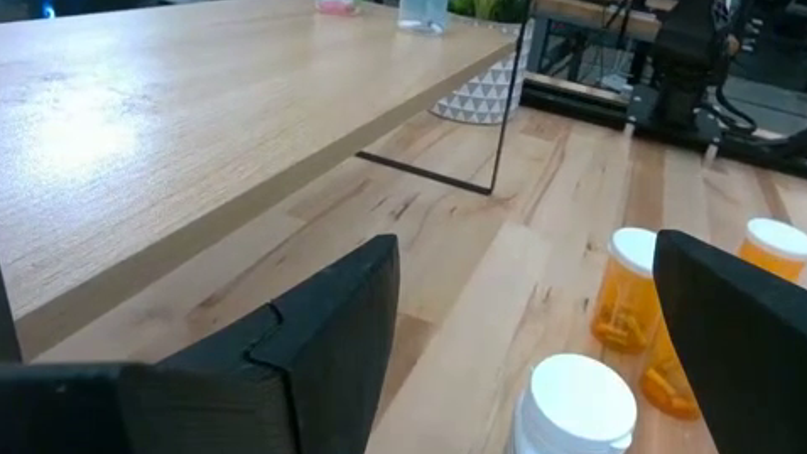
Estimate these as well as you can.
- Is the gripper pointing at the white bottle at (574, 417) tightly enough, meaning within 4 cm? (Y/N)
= N
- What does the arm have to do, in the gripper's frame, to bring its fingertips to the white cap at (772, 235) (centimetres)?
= right: 19.3; down: 11.9; forward: 24.1
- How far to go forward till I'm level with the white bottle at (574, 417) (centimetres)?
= 4.7
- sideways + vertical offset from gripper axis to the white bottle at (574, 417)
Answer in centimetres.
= right: 2.3; down: 8.8
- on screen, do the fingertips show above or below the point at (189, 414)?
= above
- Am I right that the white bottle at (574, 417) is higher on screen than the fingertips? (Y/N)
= N
